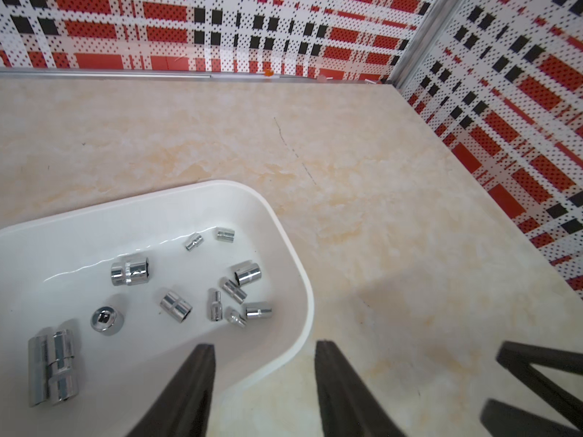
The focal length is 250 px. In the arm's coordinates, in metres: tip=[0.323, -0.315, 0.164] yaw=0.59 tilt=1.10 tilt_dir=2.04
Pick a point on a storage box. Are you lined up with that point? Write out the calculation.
Storage box: pixel (23, 264)
Where the gripper would land if it went straight down: (224, 381)
Gap right in the picture ≈ -0.173 m
Gap up in the picture ≈ 0.070 m
Picture right, in the arm's axes = (cos(yaw), sin(yaw)) = (cos(0.59), sin(0.59)) = (0.831, 0.556)
Picture up, in the arm's axes = (-sin(yaw), cos(yaw)) = (-0.556, 0.831)
Move = gap right × picture right + gap up × picture up = -0.173 × (0.831, 0.556) + 0.070 × (-0.556, 0.831) = (-0.183, -0.038) m
Goal = tip + move = (0.323, -0.315) + (-0.183, -0.038) = (0.140, -0.353) m
Length of the move = √((-0.183)² + (-0.038)²) = 0.187 m
Lined up (within 0.02 m)? 0.187 ≥ 0.02, so no
